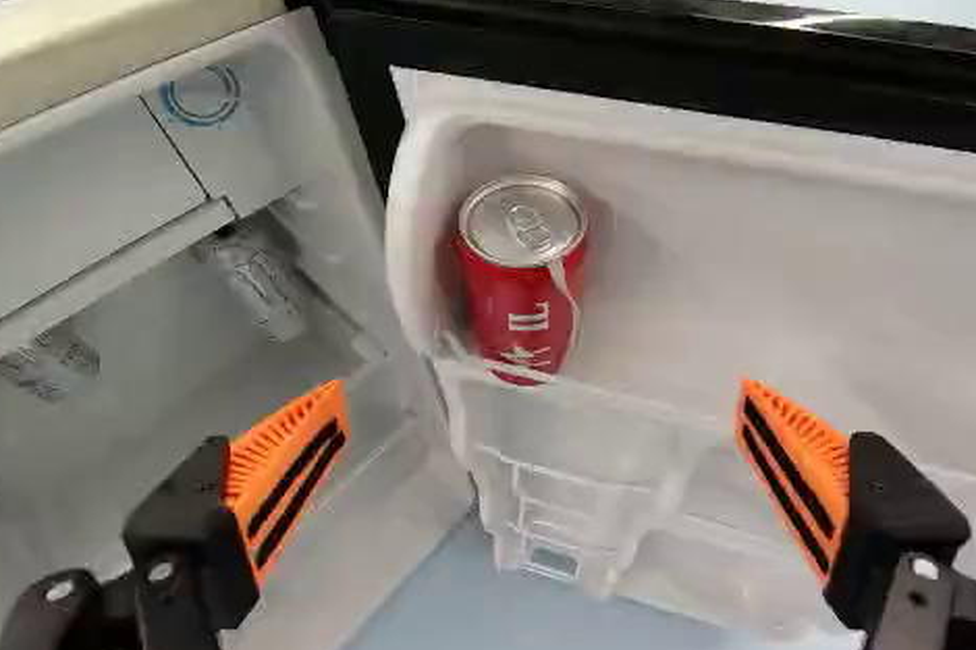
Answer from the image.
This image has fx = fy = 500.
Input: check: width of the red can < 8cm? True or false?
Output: true
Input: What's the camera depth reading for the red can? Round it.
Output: 20cm
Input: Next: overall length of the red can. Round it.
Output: 10cm
